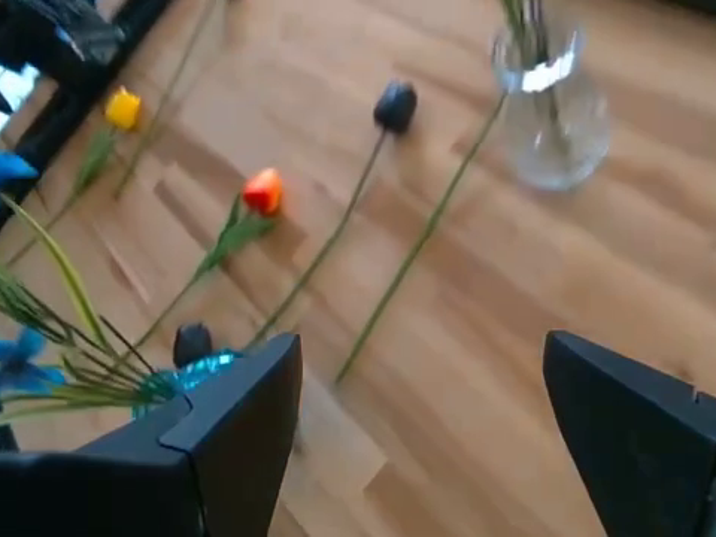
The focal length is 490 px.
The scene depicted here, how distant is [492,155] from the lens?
15.56 inches

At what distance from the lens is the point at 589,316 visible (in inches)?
12.88

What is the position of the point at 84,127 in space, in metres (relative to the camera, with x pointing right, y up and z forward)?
(-0.384, 0.198, 0.698)

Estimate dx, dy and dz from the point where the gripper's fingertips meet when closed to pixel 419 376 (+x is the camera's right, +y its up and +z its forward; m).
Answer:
(0.032, -0.065, 0.264)

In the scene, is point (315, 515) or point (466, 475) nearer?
point (466, 475)

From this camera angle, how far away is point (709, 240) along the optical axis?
305mm

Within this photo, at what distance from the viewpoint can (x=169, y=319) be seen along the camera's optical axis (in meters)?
0.51

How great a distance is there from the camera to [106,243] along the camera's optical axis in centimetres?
59.9

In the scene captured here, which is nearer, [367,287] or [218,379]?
[218,379]

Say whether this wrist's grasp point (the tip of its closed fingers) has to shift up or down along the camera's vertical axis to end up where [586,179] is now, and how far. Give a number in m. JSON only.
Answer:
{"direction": "up", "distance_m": 0.085}

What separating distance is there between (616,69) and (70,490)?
1.421ft

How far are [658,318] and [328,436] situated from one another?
0.26 meters

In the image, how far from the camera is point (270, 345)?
97 mm

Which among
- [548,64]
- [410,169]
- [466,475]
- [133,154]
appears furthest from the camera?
[133,154]

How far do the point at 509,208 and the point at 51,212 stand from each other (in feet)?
2.01

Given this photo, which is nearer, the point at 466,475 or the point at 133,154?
the point at 466,475

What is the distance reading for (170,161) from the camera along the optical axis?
0.59 meters

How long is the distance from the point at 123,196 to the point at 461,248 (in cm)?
44.3

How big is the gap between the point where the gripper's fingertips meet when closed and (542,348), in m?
0.26

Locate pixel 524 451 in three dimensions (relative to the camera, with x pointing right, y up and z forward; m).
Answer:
(0.113, -0.124, 0.323)

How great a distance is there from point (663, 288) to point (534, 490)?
15.9cm

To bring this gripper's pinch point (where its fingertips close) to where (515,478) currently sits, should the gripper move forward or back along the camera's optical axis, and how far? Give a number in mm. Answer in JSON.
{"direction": "forward", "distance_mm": 212}

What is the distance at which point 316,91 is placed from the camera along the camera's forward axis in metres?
0.51

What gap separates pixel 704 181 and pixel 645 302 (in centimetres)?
9.4

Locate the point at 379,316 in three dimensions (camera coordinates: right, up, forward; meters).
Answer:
(0.019, -0.040, 0.403)

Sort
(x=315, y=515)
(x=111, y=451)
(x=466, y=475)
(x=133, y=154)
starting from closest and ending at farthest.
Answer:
(x=111, y=451) < (x=466, y=475) < (x=315, y=515) < (x=133, y=154)

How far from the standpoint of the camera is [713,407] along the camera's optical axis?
2.60 inches
